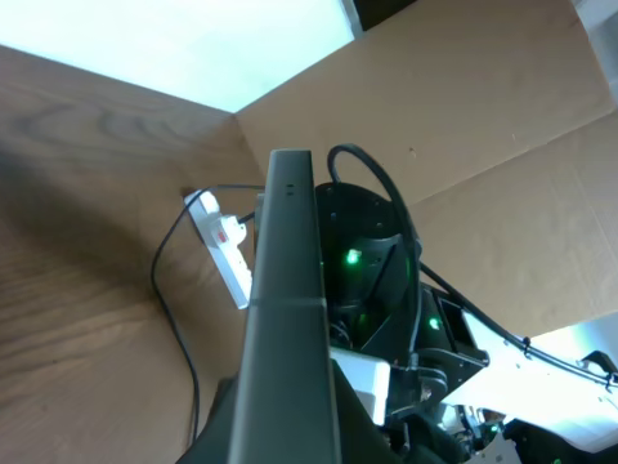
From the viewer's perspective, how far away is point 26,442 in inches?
12.41

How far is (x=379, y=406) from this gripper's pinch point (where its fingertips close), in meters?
0.070

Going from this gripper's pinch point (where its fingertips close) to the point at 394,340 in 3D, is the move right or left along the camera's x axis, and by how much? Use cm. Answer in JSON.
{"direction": "right", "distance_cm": 5.4}

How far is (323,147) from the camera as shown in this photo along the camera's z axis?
39.96 inches

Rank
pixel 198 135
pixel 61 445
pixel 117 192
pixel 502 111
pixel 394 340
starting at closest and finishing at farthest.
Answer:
pixel 394 340, pixel 61 445, pixel 117 192, pixel 198 135, pixel 502 111

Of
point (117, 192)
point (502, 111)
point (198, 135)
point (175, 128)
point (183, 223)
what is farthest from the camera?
point (502, 111)

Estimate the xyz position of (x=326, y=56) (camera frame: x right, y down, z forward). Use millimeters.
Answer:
(41, -414, 984)

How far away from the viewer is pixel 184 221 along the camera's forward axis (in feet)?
2.154

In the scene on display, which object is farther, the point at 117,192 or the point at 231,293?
the point at 231,293

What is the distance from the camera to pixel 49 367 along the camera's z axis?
1.171ft

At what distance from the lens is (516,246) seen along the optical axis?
943 mm

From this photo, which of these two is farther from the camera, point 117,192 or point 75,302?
point 117,192

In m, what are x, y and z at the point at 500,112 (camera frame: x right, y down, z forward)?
(0.412, -0.257, 0.903)

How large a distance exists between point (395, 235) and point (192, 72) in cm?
65.6

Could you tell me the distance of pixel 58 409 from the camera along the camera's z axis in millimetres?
349

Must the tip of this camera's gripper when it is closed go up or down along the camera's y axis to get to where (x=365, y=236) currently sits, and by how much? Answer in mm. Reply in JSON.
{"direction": "up", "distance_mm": 31}

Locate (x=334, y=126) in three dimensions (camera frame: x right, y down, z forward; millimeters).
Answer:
(59, -250, 1000)

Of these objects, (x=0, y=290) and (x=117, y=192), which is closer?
(x=0, y=290)

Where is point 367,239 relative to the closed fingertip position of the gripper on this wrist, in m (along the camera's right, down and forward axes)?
(0.033, -0.030, 0.129)

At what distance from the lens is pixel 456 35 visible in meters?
0.898

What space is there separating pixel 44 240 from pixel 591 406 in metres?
0.506

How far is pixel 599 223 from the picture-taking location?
89.2 cm

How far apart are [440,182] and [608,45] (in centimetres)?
288.9

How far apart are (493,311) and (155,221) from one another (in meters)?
0.780

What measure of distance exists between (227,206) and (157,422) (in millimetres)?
459

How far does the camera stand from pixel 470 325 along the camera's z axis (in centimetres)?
31.3

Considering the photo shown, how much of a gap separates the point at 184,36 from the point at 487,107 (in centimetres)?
63.7
